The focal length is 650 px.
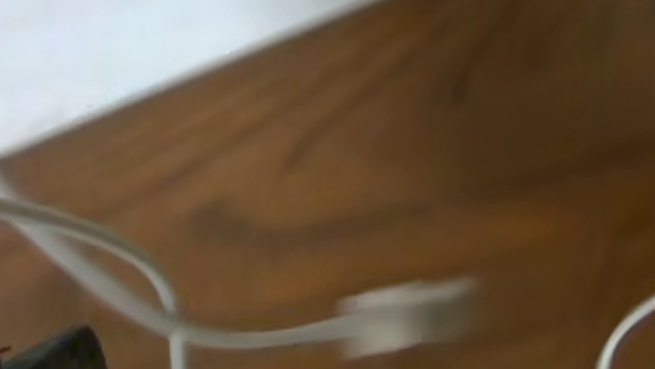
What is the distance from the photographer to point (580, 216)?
233mm

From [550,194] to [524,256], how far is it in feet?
0.085

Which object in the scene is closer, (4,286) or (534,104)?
(534,104)

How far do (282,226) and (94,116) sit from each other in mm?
113

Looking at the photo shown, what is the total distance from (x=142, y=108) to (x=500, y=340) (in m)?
0.193

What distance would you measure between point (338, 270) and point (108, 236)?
0.351ft

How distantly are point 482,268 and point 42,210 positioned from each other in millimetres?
201

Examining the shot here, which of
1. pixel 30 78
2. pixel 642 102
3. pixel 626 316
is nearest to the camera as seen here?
pixel 626 316

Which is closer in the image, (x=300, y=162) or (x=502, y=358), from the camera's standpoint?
(x=502, y=358)

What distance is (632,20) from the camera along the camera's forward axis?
0.817 ft

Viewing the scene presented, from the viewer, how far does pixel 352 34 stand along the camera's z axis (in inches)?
11.41

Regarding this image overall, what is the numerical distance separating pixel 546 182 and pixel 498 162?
2.0cm

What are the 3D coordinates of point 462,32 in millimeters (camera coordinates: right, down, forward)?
(59, -66, 272)

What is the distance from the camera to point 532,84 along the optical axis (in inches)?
10.04

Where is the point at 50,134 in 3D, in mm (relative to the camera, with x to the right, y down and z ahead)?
(-129, -24, 324)

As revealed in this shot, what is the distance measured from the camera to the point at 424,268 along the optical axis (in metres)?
0.247

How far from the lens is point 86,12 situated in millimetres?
257

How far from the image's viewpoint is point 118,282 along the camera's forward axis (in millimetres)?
289

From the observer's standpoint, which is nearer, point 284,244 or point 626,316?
point 626,316

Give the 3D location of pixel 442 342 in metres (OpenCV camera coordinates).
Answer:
(0.043, 0.058, 0.237)

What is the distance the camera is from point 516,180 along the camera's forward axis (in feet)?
0.805

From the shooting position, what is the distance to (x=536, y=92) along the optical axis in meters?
0.253

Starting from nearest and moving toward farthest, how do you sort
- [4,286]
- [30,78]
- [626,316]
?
[626,316]
[30,78]
[4,286]
